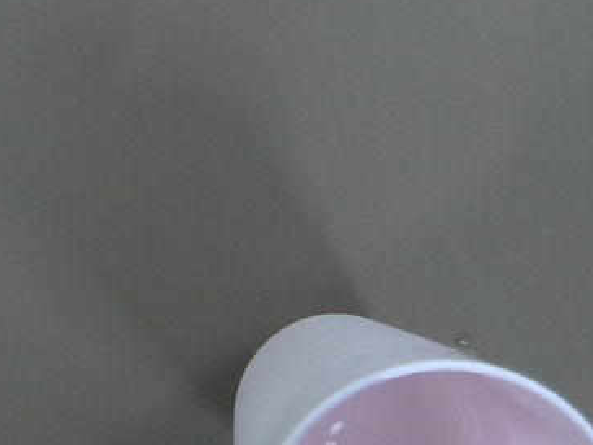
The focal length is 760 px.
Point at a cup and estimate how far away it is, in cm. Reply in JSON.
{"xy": [362, 414], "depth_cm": 22.3}
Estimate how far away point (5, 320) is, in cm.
23.2
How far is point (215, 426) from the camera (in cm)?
23.3
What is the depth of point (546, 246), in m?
0.238
